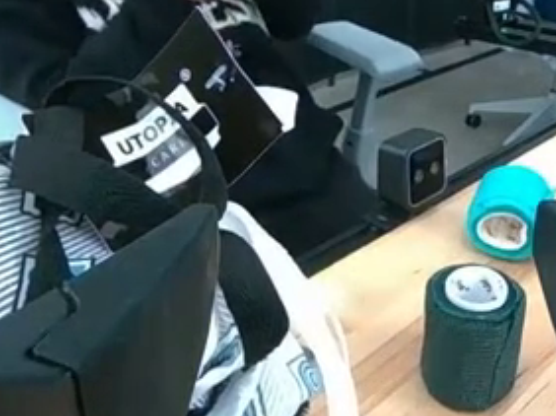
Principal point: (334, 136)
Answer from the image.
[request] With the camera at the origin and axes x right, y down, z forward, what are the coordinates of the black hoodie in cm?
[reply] (-26.1, -12.2, 65.6)
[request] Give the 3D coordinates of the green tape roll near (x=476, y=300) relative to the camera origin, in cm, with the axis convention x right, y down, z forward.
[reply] (6.5, 7.6, 28.7)
